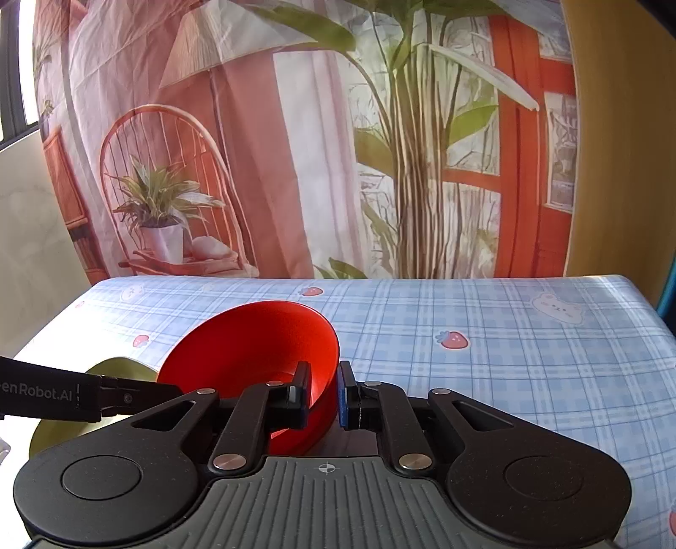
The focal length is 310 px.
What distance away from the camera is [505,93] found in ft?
0.901

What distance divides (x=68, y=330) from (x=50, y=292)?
76.2cm

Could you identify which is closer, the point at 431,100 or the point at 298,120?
the point at 431,100

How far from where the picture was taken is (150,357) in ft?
1.049

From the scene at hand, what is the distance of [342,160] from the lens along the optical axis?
412mm

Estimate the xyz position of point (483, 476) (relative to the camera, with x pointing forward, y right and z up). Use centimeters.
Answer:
(4.8, 3.1, -3.5)

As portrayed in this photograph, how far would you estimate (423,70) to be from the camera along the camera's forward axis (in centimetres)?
29.7

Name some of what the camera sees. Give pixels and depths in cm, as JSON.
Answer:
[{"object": "printed backdrop", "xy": [296, 148], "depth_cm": 42.1}, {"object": "red bowl", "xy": [254, 351], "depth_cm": 22.1}]

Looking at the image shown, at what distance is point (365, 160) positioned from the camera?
1.313ft

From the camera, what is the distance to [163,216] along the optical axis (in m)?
0.577

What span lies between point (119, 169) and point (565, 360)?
813 mm

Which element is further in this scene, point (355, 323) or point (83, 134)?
point (83, 134)

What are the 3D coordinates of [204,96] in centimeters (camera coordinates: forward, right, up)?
(40.6, -18.7, 31.3)

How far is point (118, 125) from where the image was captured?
487 millimetres

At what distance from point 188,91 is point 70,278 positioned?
907mm

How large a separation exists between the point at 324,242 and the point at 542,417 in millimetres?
393

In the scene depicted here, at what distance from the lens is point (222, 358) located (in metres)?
0.214

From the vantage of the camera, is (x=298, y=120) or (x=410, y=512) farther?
(x=298, y=120)
